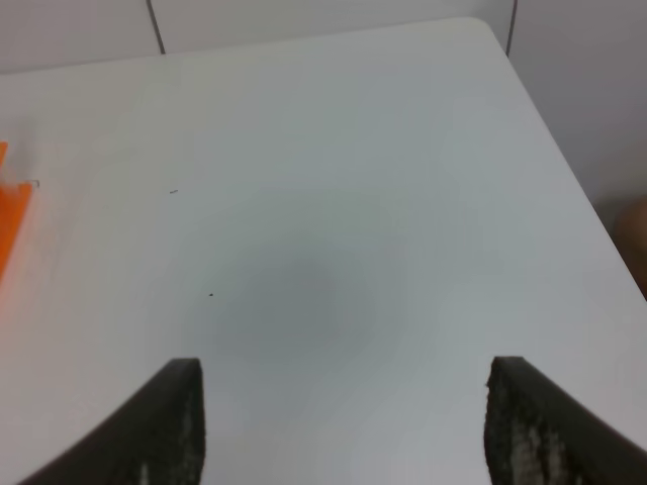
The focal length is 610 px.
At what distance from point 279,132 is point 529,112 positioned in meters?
0.237

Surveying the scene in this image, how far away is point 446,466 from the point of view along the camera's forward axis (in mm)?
361

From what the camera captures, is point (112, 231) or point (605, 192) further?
point (605, 192)

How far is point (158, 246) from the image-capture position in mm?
499

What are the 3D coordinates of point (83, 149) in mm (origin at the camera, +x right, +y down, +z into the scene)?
(-230, -90, 590)

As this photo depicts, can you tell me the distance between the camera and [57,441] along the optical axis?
392 millimetres

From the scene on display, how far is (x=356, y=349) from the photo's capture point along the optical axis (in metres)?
0.418

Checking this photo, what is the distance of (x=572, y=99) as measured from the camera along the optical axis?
798mm

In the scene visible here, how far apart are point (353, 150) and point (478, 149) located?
0.112m

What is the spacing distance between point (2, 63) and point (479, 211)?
0.537 m

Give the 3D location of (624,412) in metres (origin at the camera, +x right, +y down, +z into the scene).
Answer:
(0.180, 0.102, 0.376)

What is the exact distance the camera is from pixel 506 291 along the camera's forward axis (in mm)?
443

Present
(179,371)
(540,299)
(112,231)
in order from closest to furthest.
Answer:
(179,371)
(540,299)
(112,231)

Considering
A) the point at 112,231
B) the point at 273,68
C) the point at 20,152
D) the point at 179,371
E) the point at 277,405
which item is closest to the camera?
the point at 179,371

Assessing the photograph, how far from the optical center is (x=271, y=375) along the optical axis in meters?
0.410

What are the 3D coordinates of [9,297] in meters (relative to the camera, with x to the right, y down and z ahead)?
(-0.241, 0.041, 0.474)

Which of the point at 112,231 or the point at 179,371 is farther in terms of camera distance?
the point at 112,231

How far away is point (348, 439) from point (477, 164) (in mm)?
276

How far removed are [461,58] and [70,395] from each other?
1.623ft

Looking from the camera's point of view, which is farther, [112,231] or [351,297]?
[112,231]

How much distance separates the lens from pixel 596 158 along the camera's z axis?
887 millimetres

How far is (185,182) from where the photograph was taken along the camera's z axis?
1.804 ft

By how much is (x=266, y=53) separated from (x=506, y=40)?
0.283 metres
